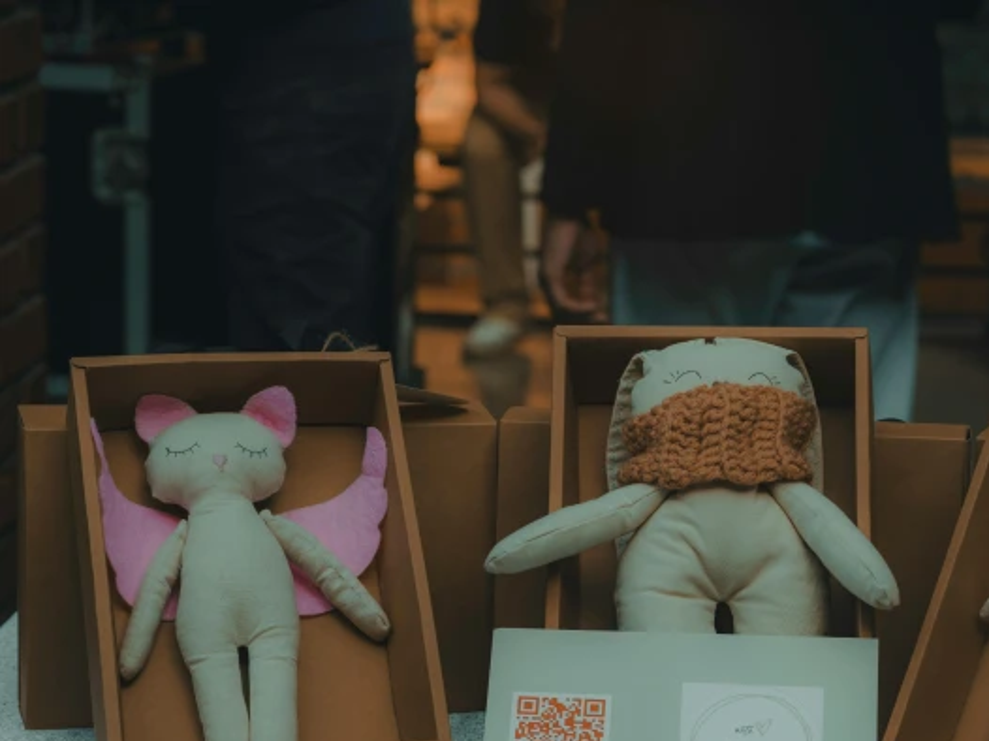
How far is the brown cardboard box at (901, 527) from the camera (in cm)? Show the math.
Endpoints: (498, 507), (956, 525)
Actual size ≈ 27.1 cm
Size in the image = √((956 - 498)² + (525 - 507)²) = 458 px
Focal length ≈ 3830 px
Distance = focal length × actual size / size in the image = 3830 × 27.1 / 458 = 226.6 cm
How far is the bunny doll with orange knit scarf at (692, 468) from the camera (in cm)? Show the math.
Endpoints: (484, 569), (890, 569)
Actual size ≈ 22.9 cm
Size in the image = 890 - 484 = 406 px
Distance = focal length × actual size / size in the image = 3830 × 22.9 / 406 = 216.0 cm
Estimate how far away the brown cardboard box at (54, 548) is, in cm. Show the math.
Endpoints: (29, 404), (56, 729)
Actual size ≈ 18.9 cm
Size in the image = √((56 - 29)² + (729 - 404)²) = 326 px
Distance = focal length × actual size / size in the image = 3830 × 18.9 / 326 = 222.0 cm
